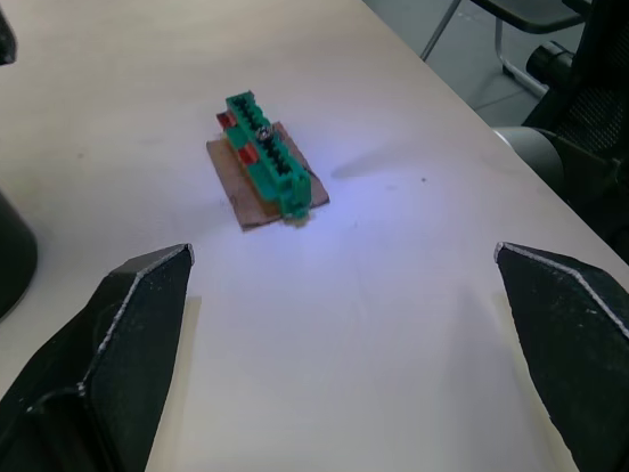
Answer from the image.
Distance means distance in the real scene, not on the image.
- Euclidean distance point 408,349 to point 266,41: 142 millimeters.
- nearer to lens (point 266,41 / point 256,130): Point 256,130.
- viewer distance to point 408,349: 103 millimeters.
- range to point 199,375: 99 millimeters.
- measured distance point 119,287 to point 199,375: 35 millimeters.
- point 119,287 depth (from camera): 73 millimeters.
